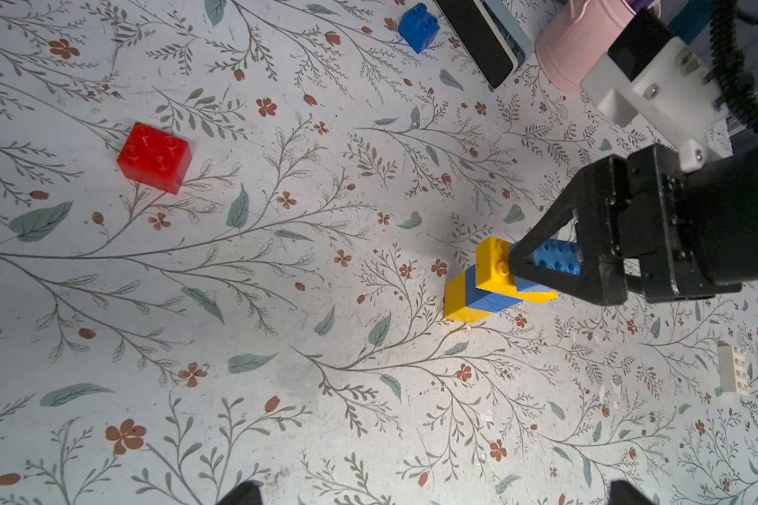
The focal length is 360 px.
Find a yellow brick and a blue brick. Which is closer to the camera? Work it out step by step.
Yellow brick: pixel (455, 311), depth: about 32.0 cm
Blue brick: pixel (557, 255), depth: about 21.5 cm
Depths: 21.5 < 32.0
Closer: blue brick
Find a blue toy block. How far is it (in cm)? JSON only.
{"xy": [419, 26], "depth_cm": 37.5}
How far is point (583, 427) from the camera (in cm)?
38.3
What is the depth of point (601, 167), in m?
0.17
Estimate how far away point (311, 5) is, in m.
0.34
